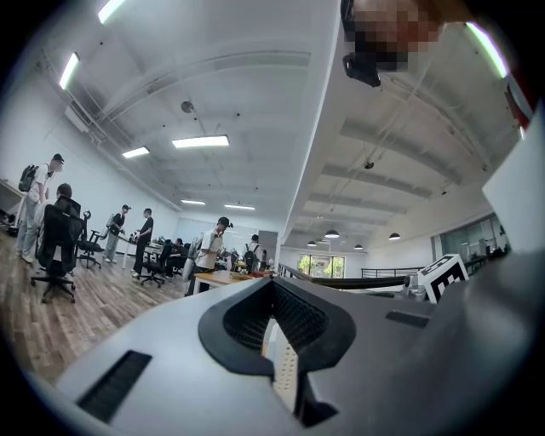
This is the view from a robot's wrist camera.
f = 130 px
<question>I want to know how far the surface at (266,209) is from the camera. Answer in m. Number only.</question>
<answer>6.172</answer>
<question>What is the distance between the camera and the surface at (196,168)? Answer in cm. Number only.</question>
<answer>416.1</answer>
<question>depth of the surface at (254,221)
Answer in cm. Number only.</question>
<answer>597.0</answer>
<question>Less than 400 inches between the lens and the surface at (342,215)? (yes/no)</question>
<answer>yes</answer>
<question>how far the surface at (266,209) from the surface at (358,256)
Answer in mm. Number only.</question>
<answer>5504</answer>
